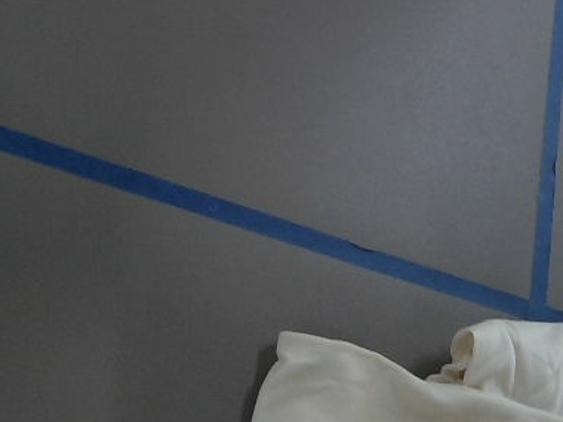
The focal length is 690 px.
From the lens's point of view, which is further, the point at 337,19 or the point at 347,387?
the point at 337,19

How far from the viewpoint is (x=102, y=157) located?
29.5cm

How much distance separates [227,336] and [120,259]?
0.172ft

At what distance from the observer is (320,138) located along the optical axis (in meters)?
0.324

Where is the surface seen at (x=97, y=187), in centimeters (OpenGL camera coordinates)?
(-7.5, 1.0, -29.0)

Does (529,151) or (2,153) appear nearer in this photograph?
(2,153)

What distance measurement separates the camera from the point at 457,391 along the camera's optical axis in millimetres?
293

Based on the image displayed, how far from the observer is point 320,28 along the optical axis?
34.3cm

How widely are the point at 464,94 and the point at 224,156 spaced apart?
134mm

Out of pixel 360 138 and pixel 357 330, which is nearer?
pixel 357 330

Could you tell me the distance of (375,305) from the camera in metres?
0.303

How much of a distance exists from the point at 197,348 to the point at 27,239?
78 mm

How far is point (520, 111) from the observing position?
1.180 ft

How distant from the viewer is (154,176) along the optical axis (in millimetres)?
297

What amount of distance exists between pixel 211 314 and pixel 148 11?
0.466 feet

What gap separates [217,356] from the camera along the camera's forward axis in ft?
0.920

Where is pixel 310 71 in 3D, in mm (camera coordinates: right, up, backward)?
(14, 68, -333)

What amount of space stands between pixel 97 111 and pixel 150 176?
0.118 ft

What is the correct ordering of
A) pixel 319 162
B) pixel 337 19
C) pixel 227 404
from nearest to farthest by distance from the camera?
pixel 227 404 < pixel 319 162 < pixel 337 19

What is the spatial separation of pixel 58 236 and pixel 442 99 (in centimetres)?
19.4

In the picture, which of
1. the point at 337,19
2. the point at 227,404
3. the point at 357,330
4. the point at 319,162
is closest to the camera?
the point at 227,404

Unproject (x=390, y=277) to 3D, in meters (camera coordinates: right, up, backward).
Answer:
(0.049, -0.030, -0.308)

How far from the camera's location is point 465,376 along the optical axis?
296mm
